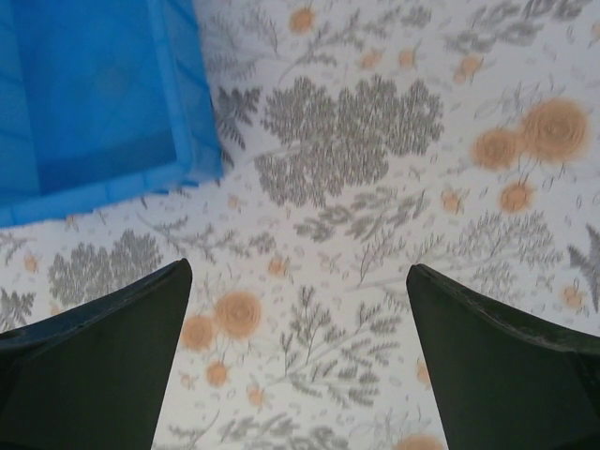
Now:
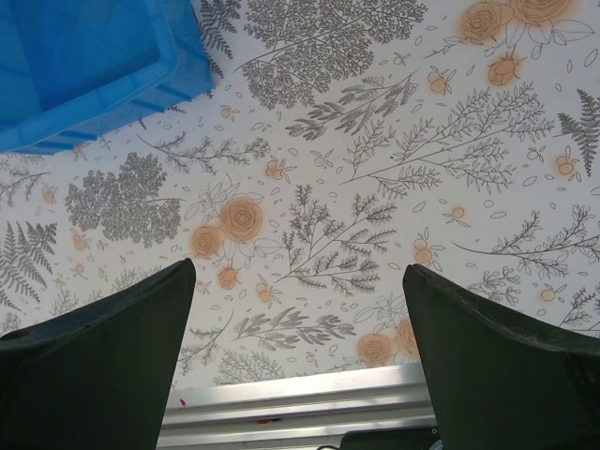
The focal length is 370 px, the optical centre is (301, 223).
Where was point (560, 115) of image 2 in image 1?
[569, 248]
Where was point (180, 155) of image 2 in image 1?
[180, 239]
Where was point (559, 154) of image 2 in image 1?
[567, 286]
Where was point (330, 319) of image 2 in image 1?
[323, 431]
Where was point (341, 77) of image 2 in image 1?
[355, 183]
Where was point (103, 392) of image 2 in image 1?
on the gripper
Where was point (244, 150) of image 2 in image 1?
[248, 243]
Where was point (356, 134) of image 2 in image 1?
[366, 242]
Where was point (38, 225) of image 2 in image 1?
[14, 293]
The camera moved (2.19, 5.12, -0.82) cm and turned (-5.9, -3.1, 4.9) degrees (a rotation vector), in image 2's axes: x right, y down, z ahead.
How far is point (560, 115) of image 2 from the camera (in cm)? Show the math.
Match in image 1: (569, 248)
Lens distortion: small
With the camera's turn undone = (569, 248) rotated by (5.9, 3.1, -4.9) degrees = (601, 185)
Disparity in y = 185 - 115 = 70 px
Pixels from centre = 185 - 223 = -38 px
Depth = (focal length * move down - pixels from centre * move ahead) / disparity = (370 * 5.12 - (-38) * (-0.82)) / 70 = (1894.4 - 31.16) / 70 = 1863.24 / 70 = 26.6 cm
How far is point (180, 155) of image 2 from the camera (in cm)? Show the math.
Match in image 1: (180, 239)
Lens distortion: small
With the camera's turn undone = (180, 239) rotated by (5.9, 3.1, -4.9) degrees = (202, 210)
Disparity in y = 210 - 155 = 55 px
Pixels from centre = 210 - 223 = -13 px
Depth = (focal length * move down - pixels from centre * move ahead) / disparity = (370 * 5.12 - (-13) * (-0.82)) / 55 = (1894.4 - 10.66) / 55 = 1883.74 / 55 = 34.2 cm
